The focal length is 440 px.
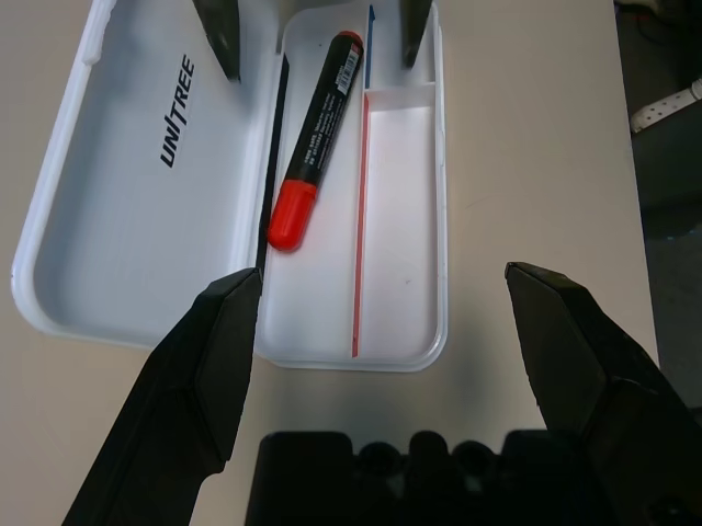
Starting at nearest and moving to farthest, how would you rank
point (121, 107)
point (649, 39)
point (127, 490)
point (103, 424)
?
point (127, 490), point (121, 107), point (103, 424), point (649, 39)

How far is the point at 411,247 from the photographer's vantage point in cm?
19.7

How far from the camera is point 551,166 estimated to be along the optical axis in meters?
0.201

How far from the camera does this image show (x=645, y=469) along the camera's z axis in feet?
0.231

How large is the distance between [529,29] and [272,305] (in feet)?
0.647

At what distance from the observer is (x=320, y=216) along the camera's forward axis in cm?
21.0

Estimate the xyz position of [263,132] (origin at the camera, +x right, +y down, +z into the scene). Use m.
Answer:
(-0.045, -0.068, 0.222)

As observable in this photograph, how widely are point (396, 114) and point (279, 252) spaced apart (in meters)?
0.093

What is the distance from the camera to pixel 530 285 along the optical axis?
106 mm

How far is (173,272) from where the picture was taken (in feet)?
0.547

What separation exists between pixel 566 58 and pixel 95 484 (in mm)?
255

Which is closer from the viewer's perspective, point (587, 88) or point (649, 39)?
point (587, 88)

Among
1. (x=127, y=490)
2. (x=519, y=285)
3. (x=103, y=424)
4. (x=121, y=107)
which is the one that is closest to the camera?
(x=127, y=490)

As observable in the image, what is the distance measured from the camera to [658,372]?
75 millimetres

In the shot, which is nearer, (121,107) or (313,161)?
(121,107)

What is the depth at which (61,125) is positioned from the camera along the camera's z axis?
0.438 ft

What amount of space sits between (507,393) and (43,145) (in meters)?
0.293

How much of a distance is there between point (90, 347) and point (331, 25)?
217 mm

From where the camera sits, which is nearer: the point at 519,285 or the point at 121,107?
the point at 519,285

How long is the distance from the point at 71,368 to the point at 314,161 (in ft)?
0.507

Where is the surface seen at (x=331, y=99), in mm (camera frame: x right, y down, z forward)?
(-10, -84, 219)

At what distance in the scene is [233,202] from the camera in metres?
0.201

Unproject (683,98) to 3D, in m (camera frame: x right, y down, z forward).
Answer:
(0.736, -0.370, 0.953)
